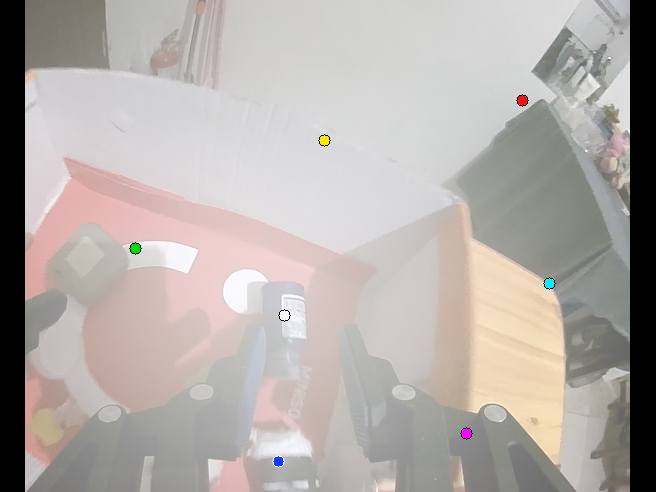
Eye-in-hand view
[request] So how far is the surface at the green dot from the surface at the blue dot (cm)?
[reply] approximately 16.6 cm
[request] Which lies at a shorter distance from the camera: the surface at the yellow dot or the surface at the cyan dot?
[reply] the surface at the yellow dot
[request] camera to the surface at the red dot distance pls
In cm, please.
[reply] approximately 88.3 cm
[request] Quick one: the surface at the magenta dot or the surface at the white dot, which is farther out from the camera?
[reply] the surface at the white dot
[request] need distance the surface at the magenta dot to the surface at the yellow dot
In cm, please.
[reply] approximately 13.1 cm
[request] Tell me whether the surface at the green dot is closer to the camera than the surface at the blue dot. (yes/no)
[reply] no
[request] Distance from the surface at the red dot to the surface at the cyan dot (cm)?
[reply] approximately 69.5 cm
